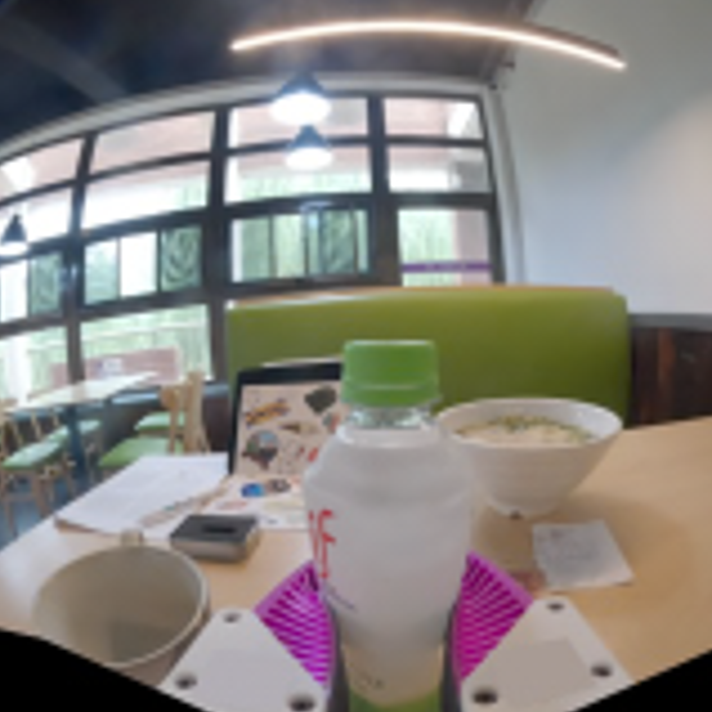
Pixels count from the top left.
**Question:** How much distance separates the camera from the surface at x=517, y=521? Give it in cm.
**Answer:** Its depth is about 34.2 cm.

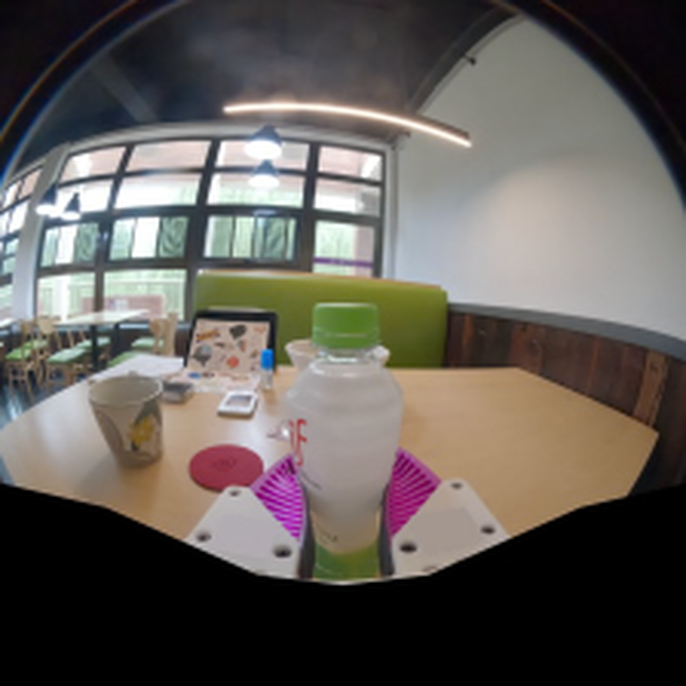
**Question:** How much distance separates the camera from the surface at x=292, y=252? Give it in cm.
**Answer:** Its depth is about 265.3 cm.

